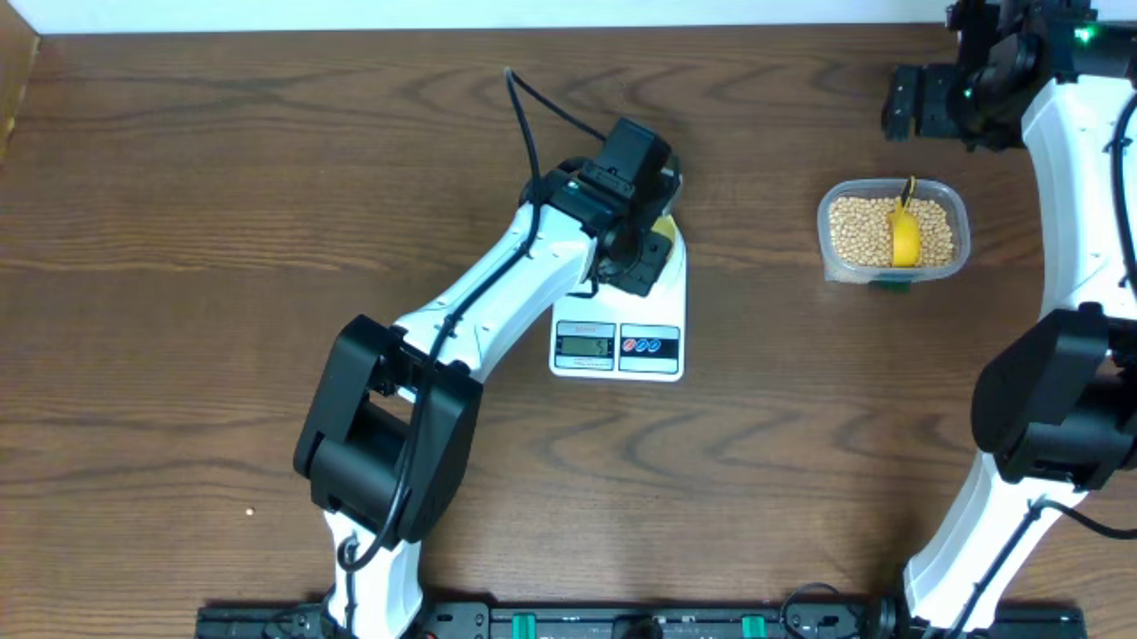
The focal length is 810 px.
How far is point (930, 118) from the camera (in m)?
0.736
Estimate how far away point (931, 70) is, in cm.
73.2
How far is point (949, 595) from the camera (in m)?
0.636
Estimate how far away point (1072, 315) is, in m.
0.470
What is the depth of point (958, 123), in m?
0.728
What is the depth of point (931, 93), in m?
0.734
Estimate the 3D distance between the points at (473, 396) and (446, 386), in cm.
1.7
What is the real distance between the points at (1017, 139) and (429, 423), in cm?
59.9
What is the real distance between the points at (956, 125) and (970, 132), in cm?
1.4
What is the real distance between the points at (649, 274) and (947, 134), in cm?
29.9
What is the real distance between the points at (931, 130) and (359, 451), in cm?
57.5
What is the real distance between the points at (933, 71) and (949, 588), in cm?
44.6
